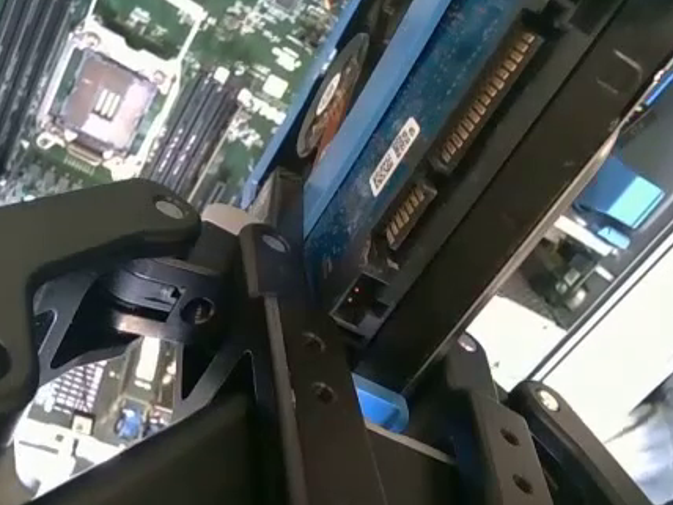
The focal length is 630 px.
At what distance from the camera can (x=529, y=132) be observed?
0.10m

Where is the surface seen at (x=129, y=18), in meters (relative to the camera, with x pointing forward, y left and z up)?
(0.406, 0.137, 0.155)

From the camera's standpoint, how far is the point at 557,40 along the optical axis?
0.302 feet

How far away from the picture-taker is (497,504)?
8.1cm

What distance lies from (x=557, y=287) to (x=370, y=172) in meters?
0.33

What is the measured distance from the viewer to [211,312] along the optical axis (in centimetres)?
11.0

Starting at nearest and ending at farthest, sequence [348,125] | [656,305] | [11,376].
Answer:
1. [11,376]
2. [348,125]
3. [656,305]

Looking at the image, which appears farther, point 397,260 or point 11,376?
point 397,260

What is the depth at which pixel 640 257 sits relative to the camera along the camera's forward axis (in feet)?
1.24

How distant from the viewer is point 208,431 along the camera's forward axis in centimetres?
7.8

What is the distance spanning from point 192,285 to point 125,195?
0.062 feet

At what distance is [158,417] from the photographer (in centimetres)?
43.5

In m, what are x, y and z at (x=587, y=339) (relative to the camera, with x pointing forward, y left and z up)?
(0.399, -0.159, -0.055)

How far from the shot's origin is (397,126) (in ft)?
0.39

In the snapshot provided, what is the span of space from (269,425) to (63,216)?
0.04 meters

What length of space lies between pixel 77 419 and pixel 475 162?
14.79 inches

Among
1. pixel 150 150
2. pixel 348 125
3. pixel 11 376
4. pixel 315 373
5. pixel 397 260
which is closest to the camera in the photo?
pixel 11 376

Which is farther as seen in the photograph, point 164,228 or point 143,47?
point 143,47

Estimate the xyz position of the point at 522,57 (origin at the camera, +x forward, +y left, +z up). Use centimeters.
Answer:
(9.5, -2.8, 2.9)

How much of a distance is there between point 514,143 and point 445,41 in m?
0.03

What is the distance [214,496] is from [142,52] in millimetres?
397

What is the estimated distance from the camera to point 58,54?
41.0 centimetres

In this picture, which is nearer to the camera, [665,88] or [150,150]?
[665,88]
